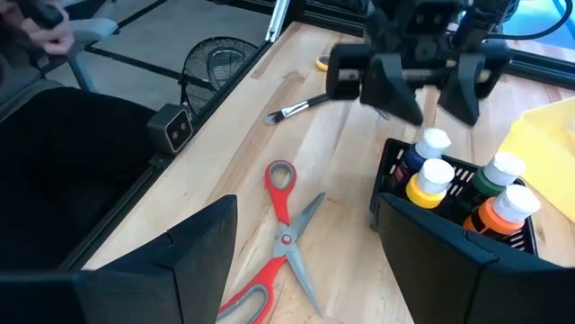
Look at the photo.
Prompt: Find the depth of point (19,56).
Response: ~63.7 cm

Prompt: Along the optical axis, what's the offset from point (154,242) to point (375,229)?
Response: ~25.2 cm

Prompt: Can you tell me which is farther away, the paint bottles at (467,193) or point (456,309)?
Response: the paint bottles at (467,193)

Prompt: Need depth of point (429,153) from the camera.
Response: ~28.6 cm

